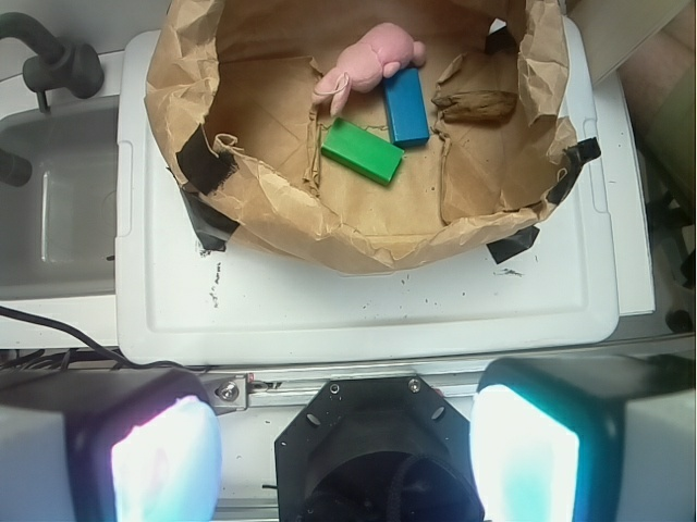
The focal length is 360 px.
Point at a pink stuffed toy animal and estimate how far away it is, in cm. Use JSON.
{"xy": [370, 60], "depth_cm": 26.5}
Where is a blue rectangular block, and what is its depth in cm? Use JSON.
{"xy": [405, 106], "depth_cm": 28.5}
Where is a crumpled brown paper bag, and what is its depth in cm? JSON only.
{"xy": [328, 233], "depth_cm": 16.7}
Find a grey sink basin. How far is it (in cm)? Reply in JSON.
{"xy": [54, 208], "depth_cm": 35.3}
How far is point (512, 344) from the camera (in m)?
0.280
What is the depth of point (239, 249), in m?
0.295
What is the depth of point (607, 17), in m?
0.252
